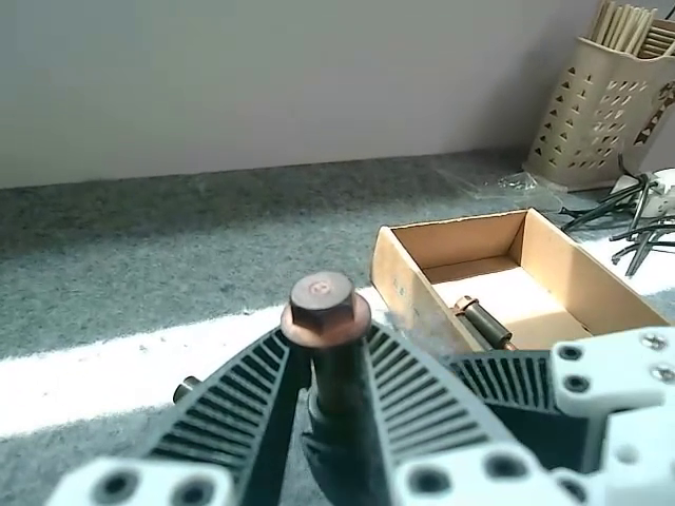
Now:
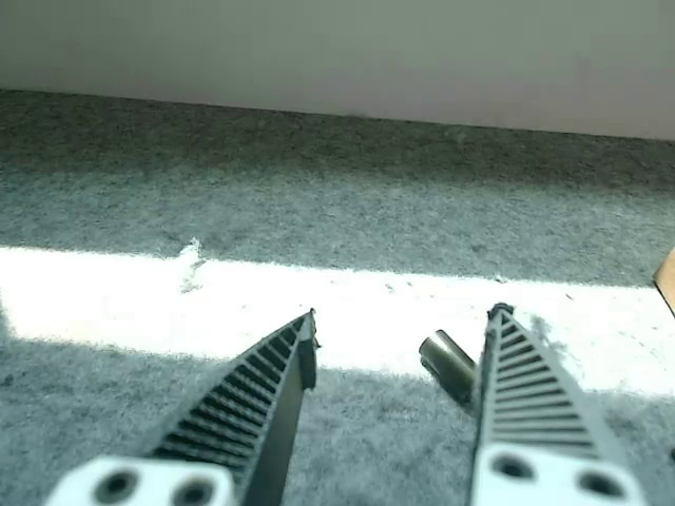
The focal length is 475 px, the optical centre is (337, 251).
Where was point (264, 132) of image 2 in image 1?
out of view
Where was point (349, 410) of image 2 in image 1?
hidden
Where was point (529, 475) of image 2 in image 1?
on the gripper
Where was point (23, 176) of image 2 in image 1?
out of view
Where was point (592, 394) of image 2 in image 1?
hidden
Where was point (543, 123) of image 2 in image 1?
[277, 161]
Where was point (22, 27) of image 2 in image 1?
out of view
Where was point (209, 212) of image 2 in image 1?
out of view
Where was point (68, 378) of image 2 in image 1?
out of view
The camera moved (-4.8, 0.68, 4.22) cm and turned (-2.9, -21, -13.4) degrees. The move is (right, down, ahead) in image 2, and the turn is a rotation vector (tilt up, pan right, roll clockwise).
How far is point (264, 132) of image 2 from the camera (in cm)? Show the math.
In image 1: out of view, so can't triangulate
Depth ≈ 41.6 cm
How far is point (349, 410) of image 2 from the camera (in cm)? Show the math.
In image 1: hidden, so can't triangulate
Depth ≈ 22.6 cm
